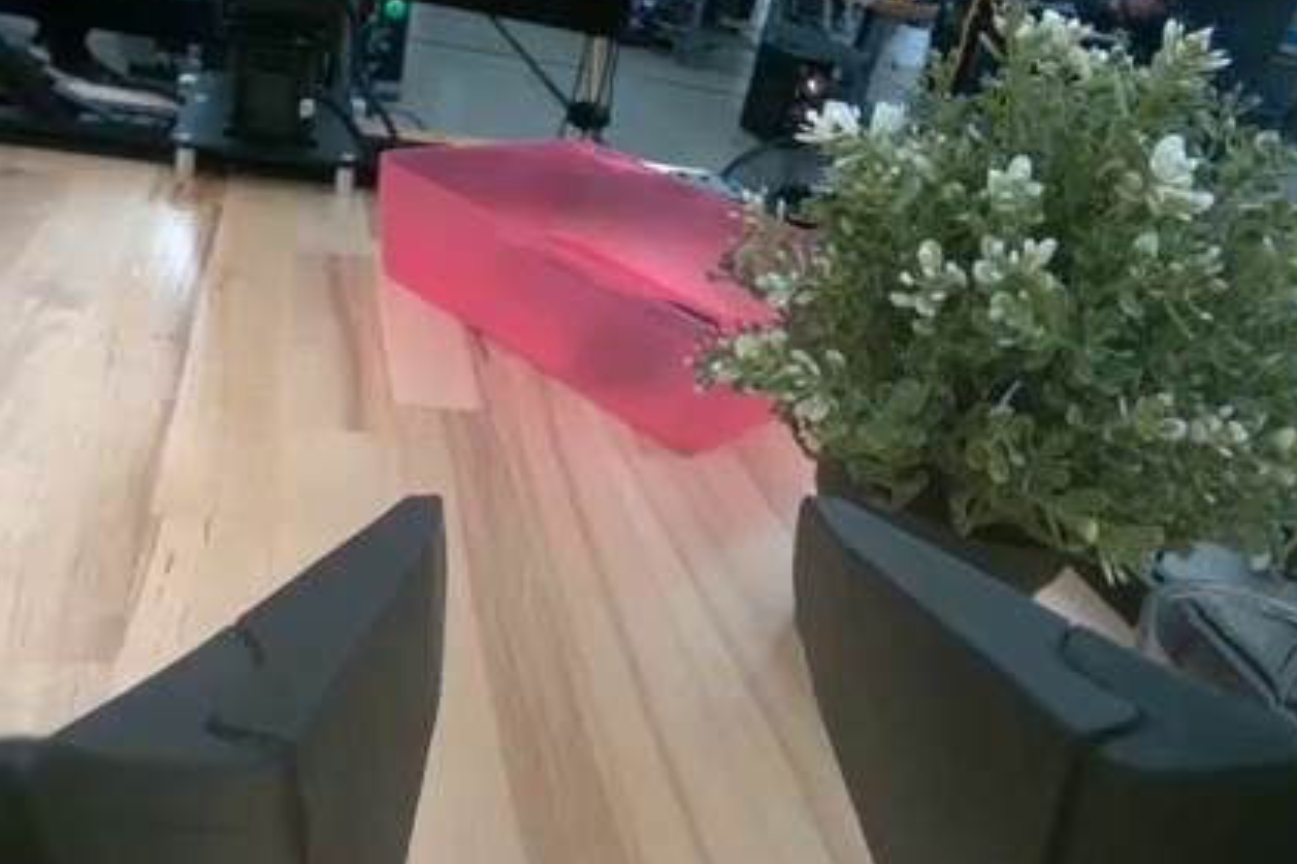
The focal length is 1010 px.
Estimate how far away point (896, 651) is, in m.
0.083
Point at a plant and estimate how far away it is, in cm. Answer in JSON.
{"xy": [1078, 348], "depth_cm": 23.1}
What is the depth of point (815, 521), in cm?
10.1
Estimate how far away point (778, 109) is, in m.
4.647
